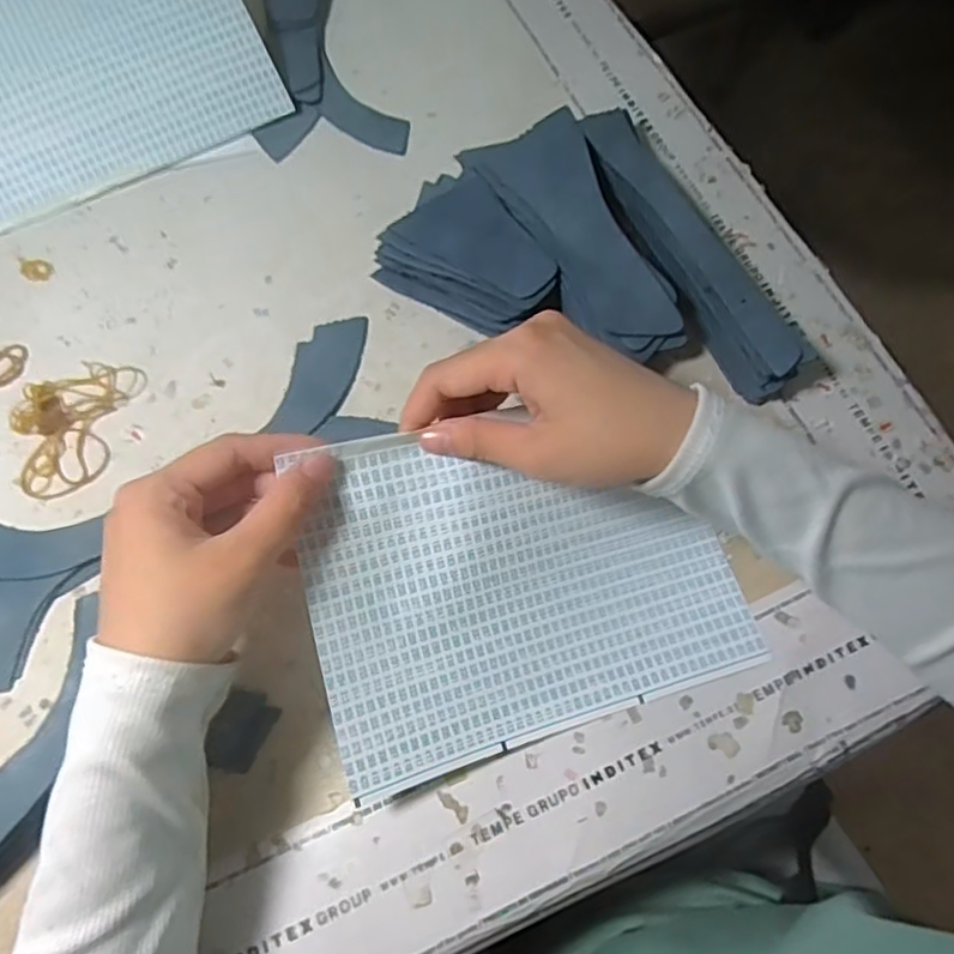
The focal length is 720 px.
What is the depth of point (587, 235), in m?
0.394
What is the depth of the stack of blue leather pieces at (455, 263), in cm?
41.3
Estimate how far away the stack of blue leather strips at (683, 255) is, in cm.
40.2
